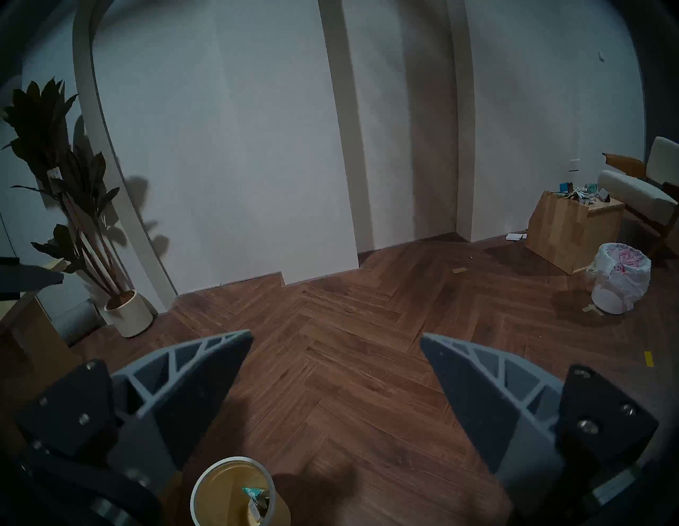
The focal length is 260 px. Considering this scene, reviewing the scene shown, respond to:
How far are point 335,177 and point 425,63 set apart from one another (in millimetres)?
877

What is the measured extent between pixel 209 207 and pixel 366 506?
161.3 cm

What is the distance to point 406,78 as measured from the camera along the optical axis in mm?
1376

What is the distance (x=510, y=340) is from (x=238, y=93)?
162.5cm

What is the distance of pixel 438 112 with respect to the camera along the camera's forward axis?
1.485 metres

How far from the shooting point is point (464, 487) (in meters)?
0.577

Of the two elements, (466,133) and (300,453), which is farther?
(466,133)

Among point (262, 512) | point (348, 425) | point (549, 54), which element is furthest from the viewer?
point (549, 54)

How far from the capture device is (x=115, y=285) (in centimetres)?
139.5

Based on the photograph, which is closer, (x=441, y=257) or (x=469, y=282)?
(x=469, y=282)

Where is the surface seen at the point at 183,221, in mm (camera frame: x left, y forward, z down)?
(952, 1548, -262)

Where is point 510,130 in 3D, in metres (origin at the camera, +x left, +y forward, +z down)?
(-1.070, 1.408, -0.813)

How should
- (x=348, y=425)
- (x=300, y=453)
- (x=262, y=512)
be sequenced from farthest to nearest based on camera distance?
(x=348, y=425) → (x=300, y=453) → (x=262, y=512)

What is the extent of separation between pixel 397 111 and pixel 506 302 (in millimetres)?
1211

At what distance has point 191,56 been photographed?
114.6 centimetres

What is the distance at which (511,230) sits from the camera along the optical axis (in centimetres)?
173.5

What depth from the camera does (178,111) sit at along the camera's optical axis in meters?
1.265

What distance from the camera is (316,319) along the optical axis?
1.292 metres

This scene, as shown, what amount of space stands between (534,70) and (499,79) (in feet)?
1.011

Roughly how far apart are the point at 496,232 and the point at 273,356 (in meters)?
1.647

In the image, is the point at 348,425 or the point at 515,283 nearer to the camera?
the point at 348,425

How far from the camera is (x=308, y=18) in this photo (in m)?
1.020

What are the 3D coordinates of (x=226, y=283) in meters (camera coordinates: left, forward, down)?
(0.766, 1.776, 0.144)
